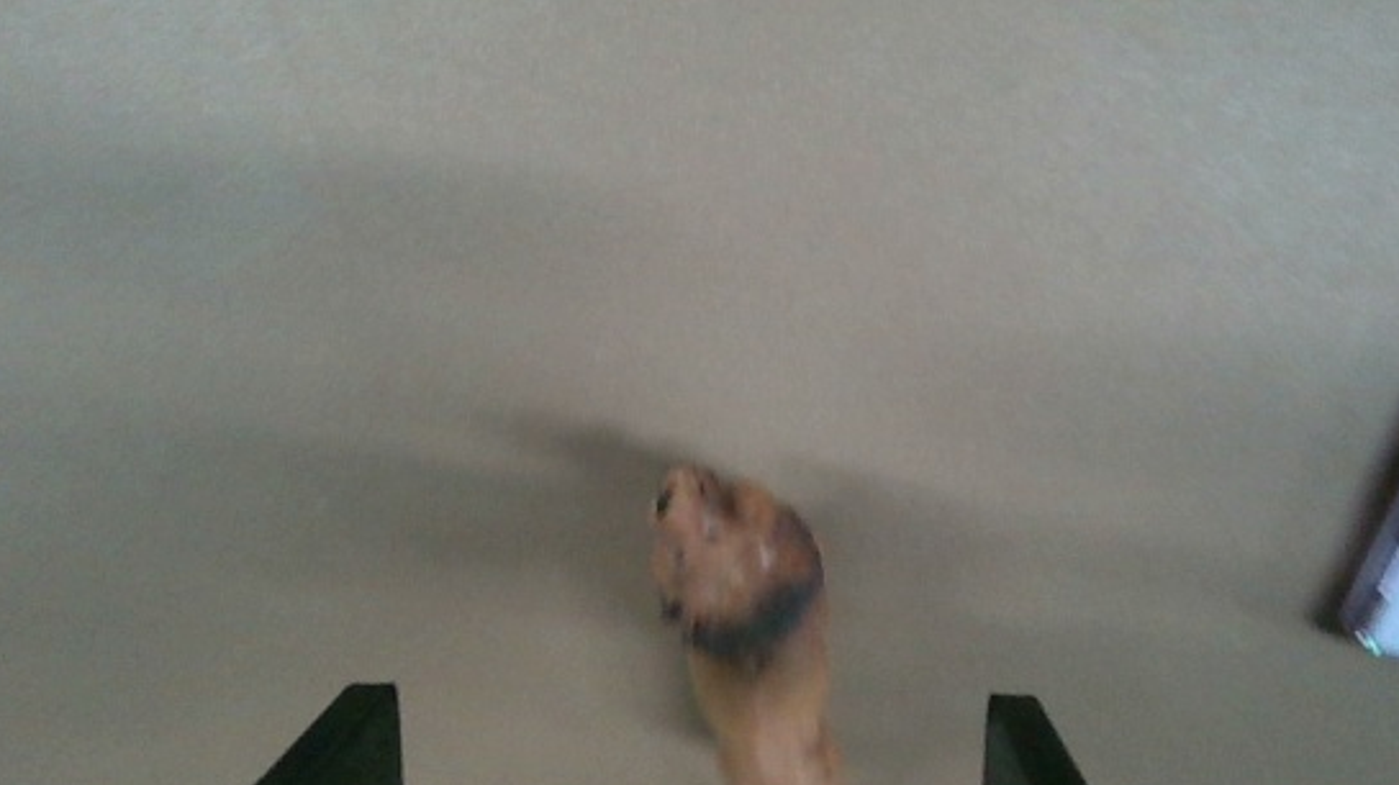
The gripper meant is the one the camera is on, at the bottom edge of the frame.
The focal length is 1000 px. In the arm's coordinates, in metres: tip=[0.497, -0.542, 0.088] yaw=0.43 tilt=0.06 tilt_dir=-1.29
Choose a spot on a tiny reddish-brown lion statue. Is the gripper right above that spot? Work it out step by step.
Tiny reddish-brown lion statue: at (750, 634)
Spot straight below the gripper: (707, 663)
Gap right in the picture ≈ 0.009 m
Gap up in the picture ≈ 0.011 m
Picture right, in the arm's axes = (cos(yaw), sin(yaw)) = (cos(0.43), sin(0.43)) = (0.909, 0.417)
Picture up, in the arm's axes = (-sin(yaw), cos(yaw)) = (-0.417, 0.909)
Move = gap right × picture right + gap up × picture up = 0.009 × (0.909, 0.417) + 0.011 × (-0.417, 0.909) = (0.004, 0.014) m
New position = tip + move = (0.497, -0.542) + (0.004, 0.014) = (0.501, -0.528) m
Distance to move = √(0.004² + 0.014²) = 0.015 m
Lined up (within 0.02 m)? 0.015 < 0.02, so yes
